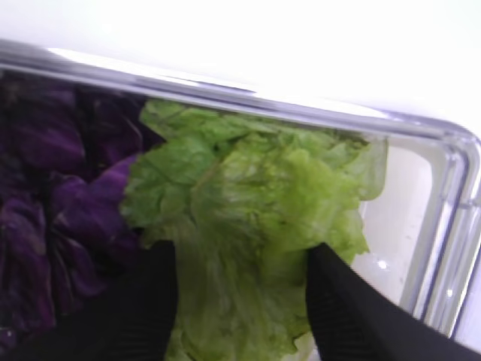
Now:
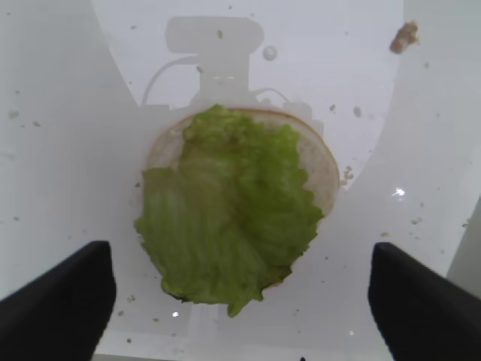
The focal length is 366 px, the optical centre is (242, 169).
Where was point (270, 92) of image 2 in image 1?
out of view
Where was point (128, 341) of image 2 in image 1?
out of view
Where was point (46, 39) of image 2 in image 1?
out of view
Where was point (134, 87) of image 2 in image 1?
out of view
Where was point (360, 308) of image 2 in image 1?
out of view
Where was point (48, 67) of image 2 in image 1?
out of view
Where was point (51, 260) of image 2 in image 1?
out of view
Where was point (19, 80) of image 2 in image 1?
out of view
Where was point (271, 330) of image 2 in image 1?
out of view
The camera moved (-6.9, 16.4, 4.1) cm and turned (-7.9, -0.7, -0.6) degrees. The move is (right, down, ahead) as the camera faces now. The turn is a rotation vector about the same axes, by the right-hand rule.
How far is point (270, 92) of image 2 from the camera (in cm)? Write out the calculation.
Same point in image 1: out of view, so can't triangulate
Depth by eye ≈ 16.2 cm
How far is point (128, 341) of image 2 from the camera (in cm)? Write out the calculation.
Same point in image 1: out of view, so can't triangulate
Depth by eye ≈ 20.3 cm
